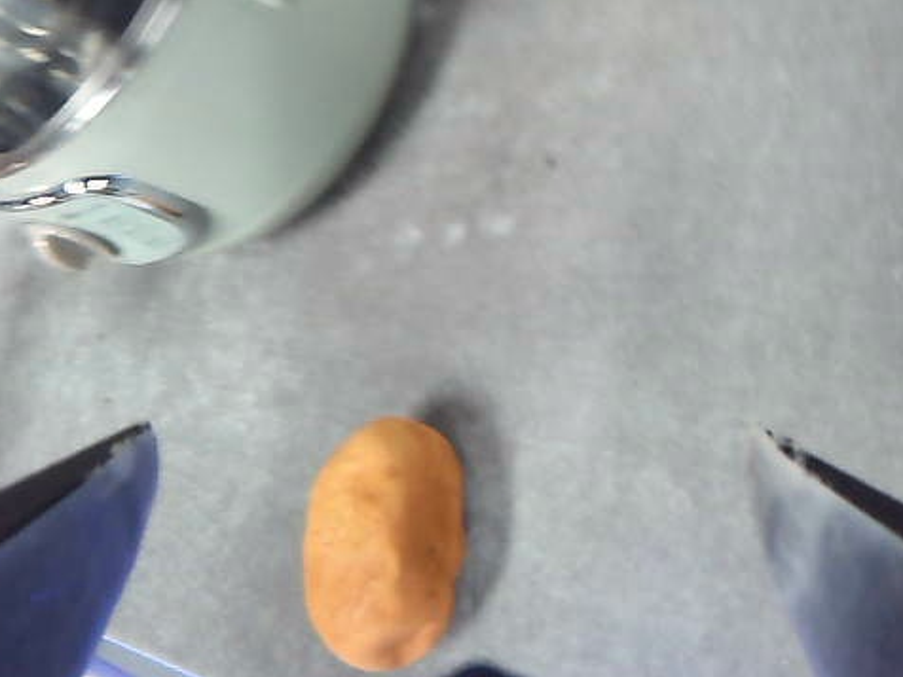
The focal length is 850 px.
Q1. How far is the potato located at (384,541) from where the picture was taken? I need it in centimetres.
A1. Approx. 31.5 centimetres

Q2. Ignore everything else; how wide is the potato located at (384,541)? I need it in centimetres.
A2. Approx. 6.5 centimetres

Q3. How long is it, the potato located at (384,541)? I need it in centimetres.
A3. Approx. 9.3 centimetres

Q4. need distance the pot located at (162,40) to the potato located at (384,541)
I need it in centimetres.
A4. Approx. 20.6 centimetres

